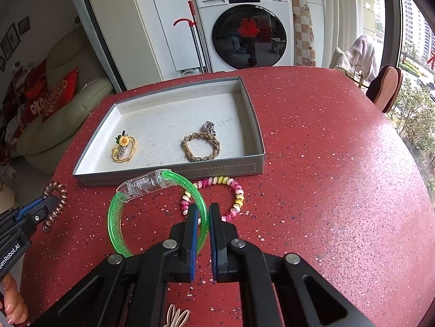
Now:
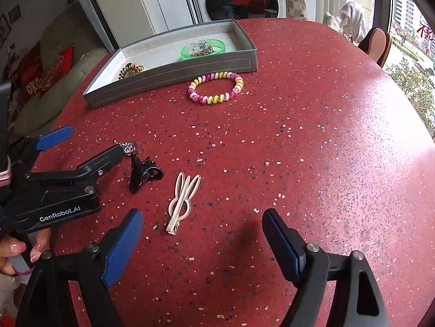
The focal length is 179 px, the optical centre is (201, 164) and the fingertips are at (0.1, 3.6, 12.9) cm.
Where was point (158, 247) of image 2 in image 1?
out of view
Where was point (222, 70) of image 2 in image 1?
[222, 174]
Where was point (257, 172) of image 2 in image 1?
[241, 312]
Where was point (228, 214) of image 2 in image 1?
out of view
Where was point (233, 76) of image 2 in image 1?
[233, 186]
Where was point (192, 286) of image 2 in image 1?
out of view
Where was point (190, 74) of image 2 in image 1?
[186, 175]
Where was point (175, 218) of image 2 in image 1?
out of view
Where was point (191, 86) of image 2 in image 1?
[186, 197]
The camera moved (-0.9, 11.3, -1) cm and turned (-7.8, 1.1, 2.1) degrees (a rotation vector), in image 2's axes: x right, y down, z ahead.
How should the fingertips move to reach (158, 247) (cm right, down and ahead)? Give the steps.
In image 1: out of view, so can't triangulate
Depth by eye ~ 13.4 cm
Right of the camera ~ -3.6 cm
Down from the camera ~ 6.9 cm
Offset = (right, down, depth) - fingertips = (-3.6, 6.9, 13.4) - (0.1, 3.6, 12.9) = (-3.7, 3.3, 0.5) cm
Between the fingers? no
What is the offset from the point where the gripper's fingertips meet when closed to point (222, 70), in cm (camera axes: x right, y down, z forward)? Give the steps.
In image 1: (222, 174)
Lens distortion: too large to triangulate
Depth by eye ~ 22.5 cm
Right of the camera ~ 2.9 cm
Down from the camera ~ -13.2 cm
Offset = (right, down, depth) - fingertips = (2.9, -13.2, 22.5) - (0.1, 3.6, 12.9) = (2.8, -16.8, 9.6) cm
Between the fingers? no
